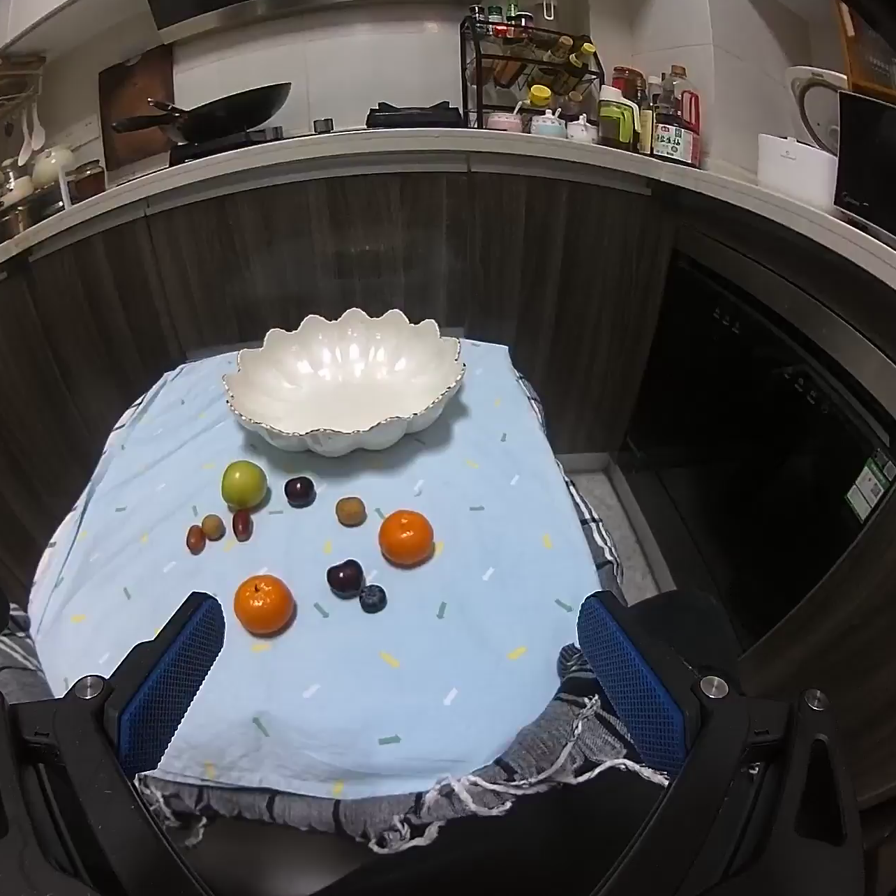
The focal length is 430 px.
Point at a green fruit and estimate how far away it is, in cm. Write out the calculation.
Position in the image: (245, 481)
Edge pixels: (244, 460), (244, 508)
Apparent span = 508 - 460 = 48 px
Physical span: about 4.6 cm
Depth = focal length * physical span / apparent span = 430 * 4.6 / 48 = 41.2 cm
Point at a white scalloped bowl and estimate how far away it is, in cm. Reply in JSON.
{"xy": [357, 380], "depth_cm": 58.1}
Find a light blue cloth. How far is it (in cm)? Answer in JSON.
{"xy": [353, 705], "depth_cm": 26.8}
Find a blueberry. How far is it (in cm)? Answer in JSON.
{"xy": [372, 598], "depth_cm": 32.3}
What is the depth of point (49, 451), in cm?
77.8
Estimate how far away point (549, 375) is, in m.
0.883
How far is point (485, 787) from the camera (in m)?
0.171
